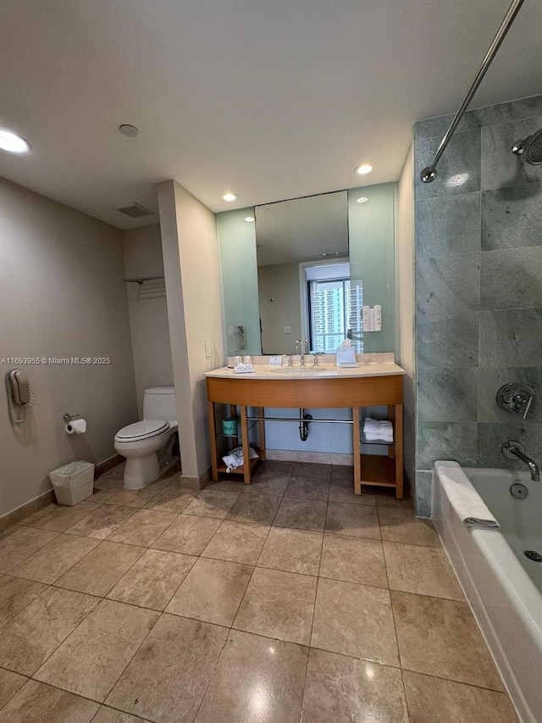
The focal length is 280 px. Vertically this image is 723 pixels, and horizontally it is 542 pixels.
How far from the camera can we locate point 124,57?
3.57ft

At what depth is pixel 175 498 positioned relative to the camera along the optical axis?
6.85 ft

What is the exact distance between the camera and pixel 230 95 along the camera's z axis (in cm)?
128

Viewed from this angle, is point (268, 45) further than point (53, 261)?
No

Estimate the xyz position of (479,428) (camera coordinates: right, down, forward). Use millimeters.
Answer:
(1188, 381, 1581)

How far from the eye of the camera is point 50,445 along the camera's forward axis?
2113 mm

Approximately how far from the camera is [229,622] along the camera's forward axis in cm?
116

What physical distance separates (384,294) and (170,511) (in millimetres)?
2290

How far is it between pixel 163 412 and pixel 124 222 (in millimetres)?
1834

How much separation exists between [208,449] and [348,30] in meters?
2.52

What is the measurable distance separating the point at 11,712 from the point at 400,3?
2705 mm

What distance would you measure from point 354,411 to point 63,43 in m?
2.23

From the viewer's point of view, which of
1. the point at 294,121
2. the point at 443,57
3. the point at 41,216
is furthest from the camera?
the point at 41,216

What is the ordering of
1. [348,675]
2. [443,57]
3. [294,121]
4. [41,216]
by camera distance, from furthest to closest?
[41,216], [294,121], [443,57], [348,675]

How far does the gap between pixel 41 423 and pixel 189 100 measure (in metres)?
2.27

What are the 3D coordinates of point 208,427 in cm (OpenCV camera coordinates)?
(-53, 56, 236)

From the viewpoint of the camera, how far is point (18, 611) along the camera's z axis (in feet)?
4.11

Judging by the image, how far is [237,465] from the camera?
7.50 ft

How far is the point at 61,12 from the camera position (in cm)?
93

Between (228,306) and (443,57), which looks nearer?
(443,57)

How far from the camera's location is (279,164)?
5.94 feet

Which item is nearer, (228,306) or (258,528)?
(258,528)

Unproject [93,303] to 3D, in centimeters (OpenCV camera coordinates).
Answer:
(-159, -52, 249)
